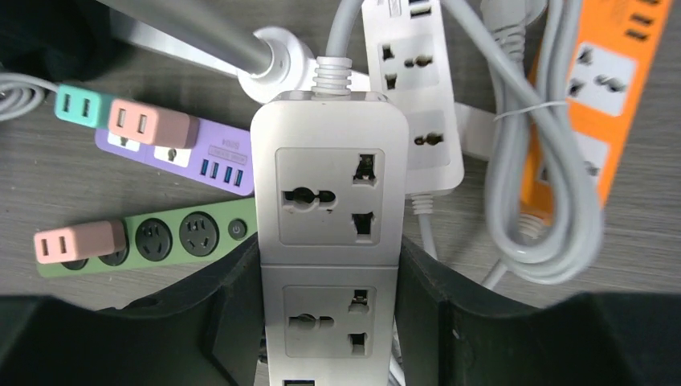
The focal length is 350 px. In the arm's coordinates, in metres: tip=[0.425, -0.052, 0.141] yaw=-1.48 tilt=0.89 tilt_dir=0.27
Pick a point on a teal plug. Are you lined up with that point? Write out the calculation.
Teal plug: pixel (80, 106)
Where the gripper would land if it went straight down: (329, 239)
Offset right in the picture ≈ -0.193 m
Offset up in the picture ≈ 0.083 m
Picture right, in the arm's axes = (cos(yaw), sin(yaw)) = (cos(-1.48), sin(-1.48)) = (0.091, -0.996)
Picture up, in the arm's axes = (-sin(yaw), cos(yaw)) = (0.996, 0.091)
Move = offset right · picture right + offset up · picture up = -0.193 · (0.091, -0.996) + 0.083 · (0.996, 0.091) = (0.065, 0.200) m
Target = tip + move = (0.425, -0.052) + (0.065, 0.200) = (0.490, 0.148) m
Distance to move = √(0.065² + 0.200²) = 0.210 m
Lined up (within 0.02 m)? 0.210 ≥ 0.02, so no
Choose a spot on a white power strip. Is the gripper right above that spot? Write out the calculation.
White power strip: pixel (329, 193)
Where the gripper would land if it went straight down: (329, 239)
Offset right in the picture ≈ 0.009 m
Offset up in the picture ≈ 0.019 m
Picture right, in the arm's axes = (cos(yaw), sin(yaw)) = (cos(-1.48), sin(-1.48)) = (0.091, -0.996)
Picture up, in the arm's axes = (-sin(yaw), cos(yaw)) = (0.996, 0.091)
Move = offset right · picture right + offset up · picture up = 0.009 · (0.091, -0.996) + 0.019 · (0.996, 0.091) = (0.020, -0.007) m
Target = tip + move = (0.425, -0.052) + (0.020, -0.007) = (0.445, -0.059) m
Distance to move = √(0.020² + (-0.007)²) = 0.021 m
Lined up (within 0.02 m)? 0.021 ≥ 0.02, so no
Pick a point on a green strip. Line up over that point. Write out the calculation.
Green strip: pixel (185, 237)
Where the gripper would land if it went straight down: (329, 239)
Offset right in the picture ≈ -0.145 m
Offset up in the picture ≈ -0.014 m
Picture right, in the arm's axes = (cos(yaw), sin(yaw)) = (cos(-1.48), sin(-1.48)) = (0.091, -0.996)
Picture up, in the arm's axes = (-sin(yaw), cos(yaw)) = (0.996, 0.091)
Move = offset right · picture right + offset up · picture up = -0.145 · (0.091, -0.996) + (-0.014) · (0.996, 0.091) = (-0.027, 0.143) m
Target = tip + move = (0.425, -0.052) + (-0.027, 0.143) = (0.398, 0.091) m
Distance to move = √((-0.027)² + 0.143²) = 0.146 m
Lined up before moving (within 0.02 m)? 0.146 ≥ 0.02, so no
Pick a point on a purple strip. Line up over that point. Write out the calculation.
Purple strip: pixel (201, 161)
Where the gripper would land if it went straight down: (329, 239)
Offset right in the picture ≈ -0.127 m
Offset up in the picture ≈ 0.047 m
Picture right, in the arm's axes = (cos(yaw), sin(yaw)) = (cos(-1.48), sin(-1.48)) = (0.091, -0.996)
Picture up, in the arm's axes = (-sin(yaw), cos(yaw)) = (0.996, 0.091)
Move = offset right · picture right + offset up · picture up = -0.127 · (0.091, -0.996) + 0.047 · (0.996, 0.091) = (0.035, 0.131) m
Target = tip + move = (0.425, -0.052) + (0.035, 0.131) = (0.460, 0.079) m
Distance to move = √(0.035² + 0.131²) = 0.136 m
Lined up before moving (within 0.02 m)? 0.136 ≥ 0.02, so no
